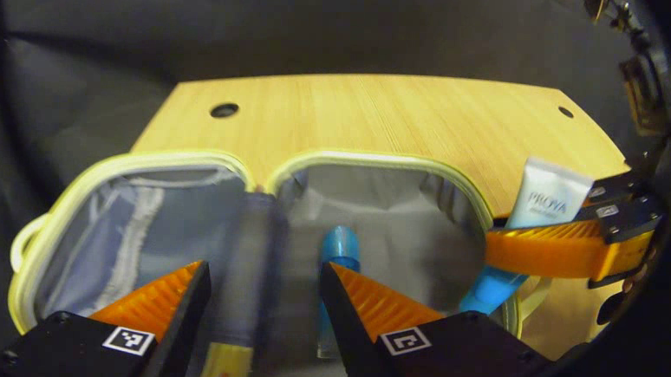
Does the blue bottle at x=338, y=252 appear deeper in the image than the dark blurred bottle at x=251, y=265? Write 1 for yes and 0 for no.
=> 1
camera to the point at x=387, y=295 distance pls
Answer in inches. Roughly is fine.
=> ~4 in.
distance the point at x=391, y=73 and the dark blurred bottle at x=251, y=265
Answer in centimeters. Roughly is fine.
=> ~55 cm.
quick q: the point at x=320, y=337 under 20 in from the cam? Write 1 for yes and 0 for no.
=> 1
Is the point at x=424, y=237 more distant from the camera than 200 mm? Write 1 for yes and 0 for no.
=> 1
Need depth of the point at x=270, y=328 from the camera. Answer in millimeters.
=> ~207 mm.
